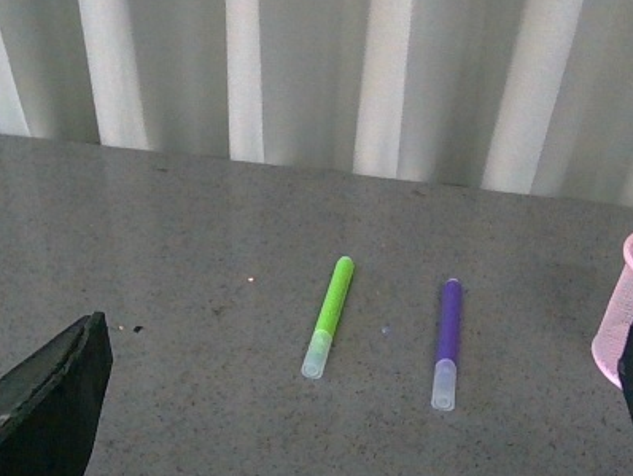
Tell me the up/down offset of the purple pen relative to the end effector's line of sight in the wrist image. Answer in a sentence.
For the arm to point straight at the purple pen, its up/down shift in the gripper's own frame is 263 mm down.
Could you work out how far sideways the hand has to go to line up with the purple pen? Answer in a sentence.
The horizontal offset in the image from the tool tip to the purple pen is 97 mm to the right.
If the gripper moves 100 mm in the direction it points, is it still short of the purple pen, or not? Yes or no?
yes
